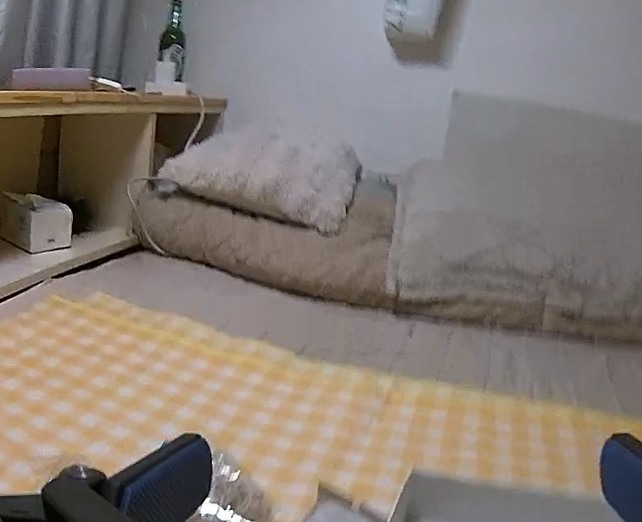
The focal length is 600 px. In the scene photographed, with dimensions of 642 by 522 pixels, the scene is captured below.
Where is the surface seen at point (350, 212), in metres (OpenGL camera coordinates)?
(0.058, 0.096, -1.198)

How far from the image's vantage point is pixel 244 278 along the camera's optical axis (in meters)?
1.119

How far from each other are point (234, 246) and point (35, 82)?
1.565 ft

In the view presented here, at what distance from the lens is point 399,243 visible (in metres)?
1.102

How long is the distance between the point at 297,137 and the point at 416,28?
0.356 meters

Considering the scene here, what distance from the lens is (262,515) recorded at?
46.8cm

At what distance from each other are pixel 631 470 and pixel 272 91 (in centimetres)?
144.5

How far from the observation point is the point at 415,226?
1124 mm

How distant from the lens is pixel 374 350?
88.1 cm

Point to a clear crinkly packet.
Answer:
(228,512)

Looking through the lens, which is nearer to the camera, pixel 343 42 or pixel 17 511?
pixel 17 511

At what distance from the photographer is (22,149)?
3.679 feet

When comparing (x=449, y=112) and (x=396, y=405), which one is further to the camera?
(x=449, y=112)

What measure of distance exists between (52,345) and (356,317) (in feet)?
1.652

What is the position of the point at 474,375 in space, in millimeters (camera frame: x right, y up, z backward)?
(212, -159, -812)

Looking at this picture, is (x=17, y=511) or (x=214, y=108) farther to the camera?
(x=214, y=108)

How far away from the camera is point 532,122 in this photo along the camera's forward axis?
4.306 feet

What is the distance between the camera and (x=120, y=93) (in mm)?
1047
